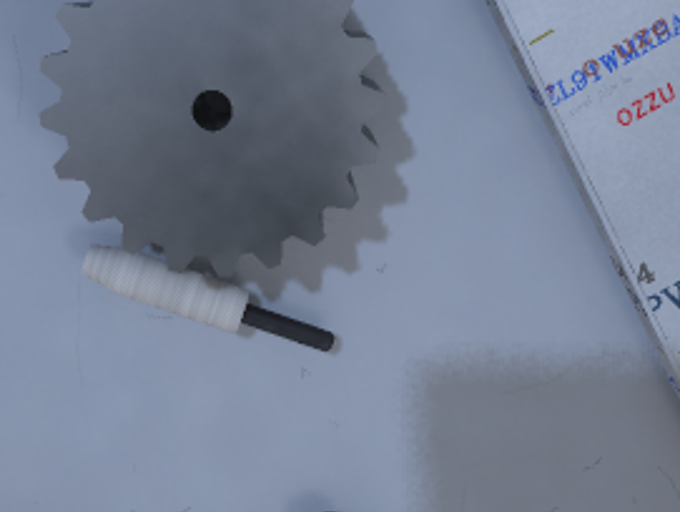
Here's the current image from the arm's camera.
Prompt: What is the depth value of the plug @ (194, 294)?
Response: About 16.9 centimetres.

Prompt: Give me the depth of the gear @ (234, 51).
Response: About 14.4 centimetres.

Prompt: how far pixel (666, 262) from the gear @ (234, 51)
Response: About 8.4 centimetres.

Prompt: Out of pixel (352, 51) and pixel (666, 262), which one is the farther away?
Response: Pixel (666, 262).

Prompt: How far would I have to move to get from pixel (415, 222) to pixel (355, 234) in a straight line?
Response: About 1.1 centimetres.

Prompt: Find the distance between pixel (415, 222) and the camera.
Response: About 17.6 centimetres.

